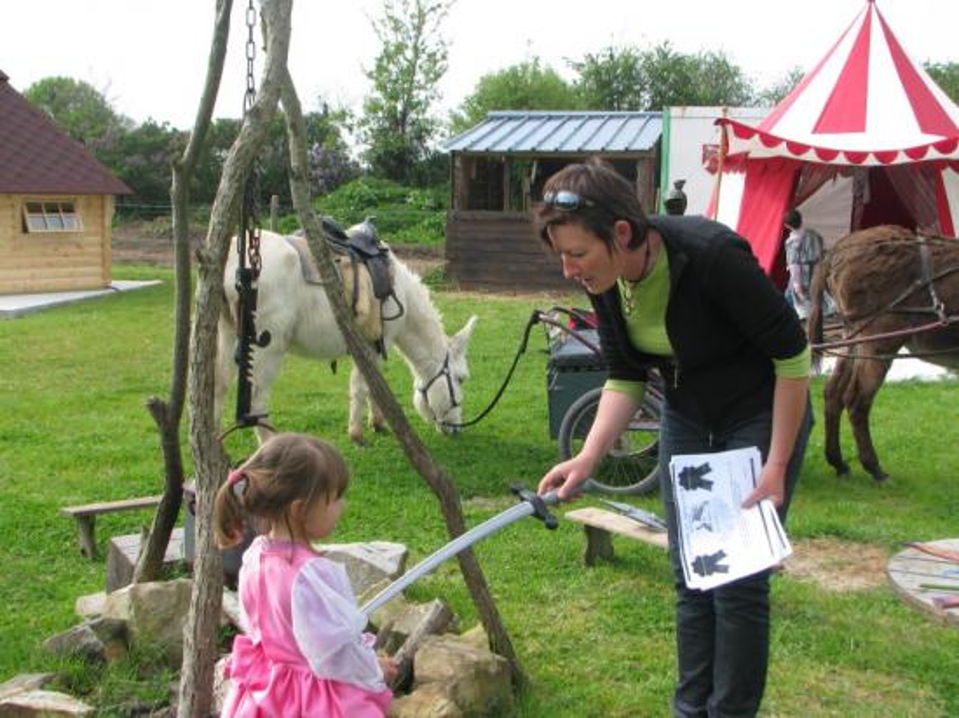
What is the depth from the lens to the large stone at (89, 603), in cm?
461.3
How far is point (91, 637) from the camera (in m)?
4.062
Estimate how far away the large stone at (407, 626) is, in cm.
428.1
